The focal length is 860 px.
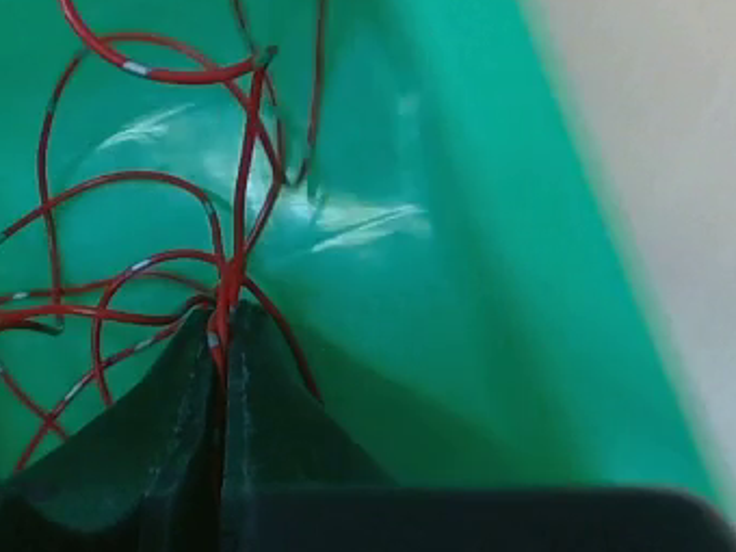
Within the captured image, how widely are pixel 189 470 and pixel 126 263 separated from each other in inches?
3.68

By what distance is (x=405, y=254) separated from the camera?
0.158 metres

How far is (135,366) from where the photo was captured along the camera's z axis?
0.163 m

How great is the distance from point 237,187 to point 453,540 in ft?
0.429

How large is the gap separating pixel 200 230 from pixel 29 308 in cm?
4.0

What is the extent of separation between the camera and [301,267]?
6.30 inches

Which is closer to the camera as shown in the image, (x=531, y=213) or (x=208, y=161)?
(x=531, y=213)

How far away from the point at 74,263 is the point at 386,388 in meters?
0.066

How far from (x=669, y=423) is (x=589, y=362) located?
0.034 feet

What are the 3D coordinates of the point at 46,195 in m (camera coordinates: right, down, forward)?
(-0.065, -0.016, 0.166)

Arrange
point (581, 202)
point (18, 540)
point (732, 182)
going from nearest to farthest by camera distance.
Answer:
point (18, 540), point (581, 202), point (732, 182)

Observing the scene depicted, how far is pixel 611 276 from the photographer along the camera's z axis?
100mm

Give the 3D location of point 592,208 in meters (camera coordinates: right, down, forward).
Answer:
(0.025, -0.008, 0.100)

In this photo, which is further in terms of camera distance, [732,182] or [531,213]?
[732,182]

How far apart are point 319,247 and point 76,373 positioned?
0.055m

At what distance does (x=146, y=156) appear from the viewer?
0.164 m

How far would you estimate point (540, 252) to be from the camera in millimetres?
101

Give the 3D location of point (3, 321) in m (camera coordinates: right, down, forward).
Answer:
(-0.075, 0.010, 0.169)

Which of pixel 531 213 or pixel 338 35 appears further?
pixel 338 35

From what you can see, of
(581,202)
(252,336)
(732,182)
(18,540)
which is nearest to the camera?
(18,540)

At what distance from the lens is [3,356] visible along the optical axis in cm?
17.0

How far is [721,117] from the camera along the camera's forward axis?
147mm

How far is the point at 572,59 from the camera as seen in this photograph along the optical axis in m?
0.149
